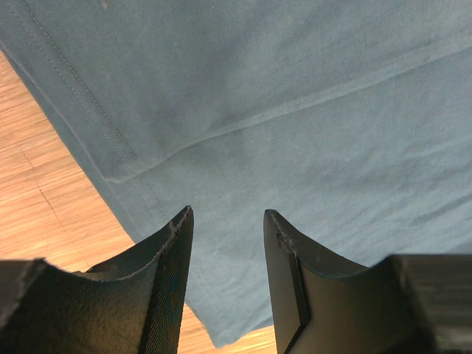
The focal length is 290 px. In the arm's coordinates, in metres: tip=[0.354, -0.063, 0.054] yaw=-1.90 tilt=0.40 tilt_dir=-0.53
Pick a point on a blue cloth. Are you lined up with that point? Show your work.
Blue cloth: pixel (318, 110)
Where the gripper would land: (225, 176)
Error right in the image ≈ 0.056 m
Error up in the image ≈ 0.041 m
Image right, in the arm's axes = (cos(yaw), sin(yaw)) = (cos(-1.90), sin(-1.90)) = (-0.323, -0.946)
Image up, in the arm's axes = (-sin(yaw), cos(yaw)) = (0.946, -0.323)
Move = error right · image right + error up · image up = 0.056 · (-0.323, -0.946) + 0.041 · (0.946, -0.323) = (0.021, -0.066) m
Goal = tip + move = (0.354, -0.063) + (0.021, -0.066) = (0.375, -0.129) m
Distance to move = √(0.021² + (-0.066)²) = 0.069 m
Lined up (within 0.02 m)? 0.069 ≥ 0.02, so no
